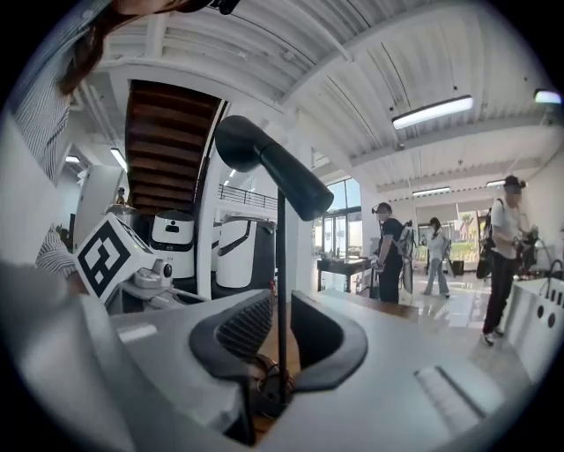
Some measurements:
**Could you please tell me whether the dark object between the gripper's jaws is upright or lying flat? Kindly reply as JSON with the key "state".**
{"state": "upright"}

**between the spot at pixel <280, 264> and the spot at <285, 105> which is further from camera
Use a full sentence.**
Of the two, the spot at pixel <280, 264> and the spot at <285, 105>, the farther is the spot at <285, 105>.

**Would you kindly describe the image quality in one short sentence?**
The image is brightly lit but slightly soft, with strong fisheye distortion and dark corners.

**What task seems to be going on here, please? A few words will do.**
Gripping a dark lamp-like object

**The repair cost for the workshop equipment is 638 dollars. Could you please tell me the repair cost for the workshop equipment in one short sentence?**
The repair cost is 638 dollars.

